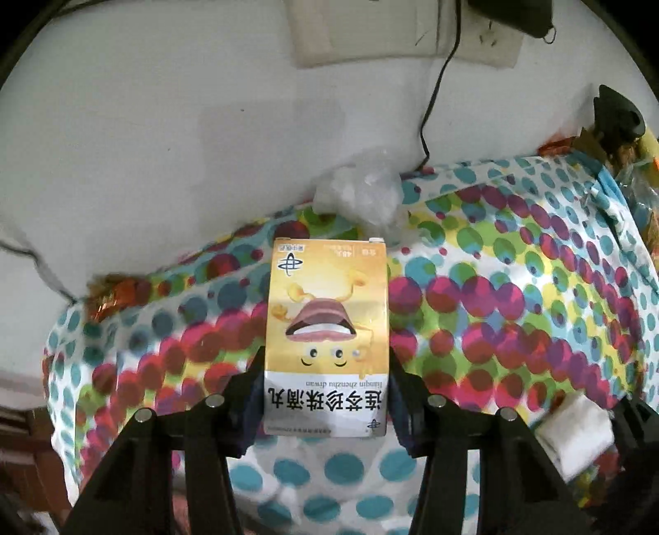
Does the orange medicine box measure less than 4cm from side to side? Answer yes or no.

No

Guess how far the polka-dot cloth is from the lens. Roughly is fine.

Approx. 16cm

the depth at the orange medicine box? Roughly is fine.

Approx. 10cm

